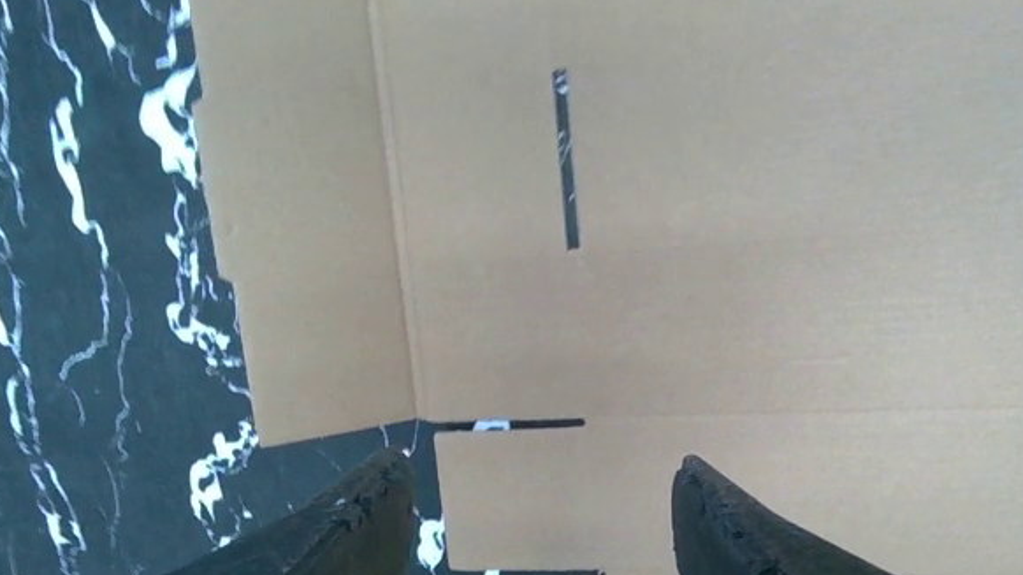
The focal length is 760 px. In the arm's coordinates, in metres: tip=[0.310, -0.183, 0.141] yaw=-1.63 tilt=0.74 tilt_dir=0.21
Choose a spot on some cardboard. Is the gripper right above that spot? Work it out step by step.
Cardboard: at (928, 289)
Where the gripper would land: (627, 372)
Gap right in the image ≈ 0.095 m
Gap up in the image ≈ 0.031 m
Image right, in the arm's axes = (cos(yaw), sin(yaw)) = (cos(-1.63), sin(-1.63)) = (-0.059, -0.998)
Image up, in the arm's axes = (-sin(yaw), cos(yaw)) = (0.998, -0.059)
Move = gap right × image right + gap up × image up = 0.095 × (-0.059, -0.998) + 0.031 × (0.998, -0.059) = (0.025, -0.097) m
Goal = tip + move = (0.310, -0.183) + (0.025, -0.097) = (0.335, -0.280) m
Distance to move = √(0.025² + (-0.097)²) = 0.100 m
Lined up (within 0.02 m)? 0.100 ≥ 0.02, so no
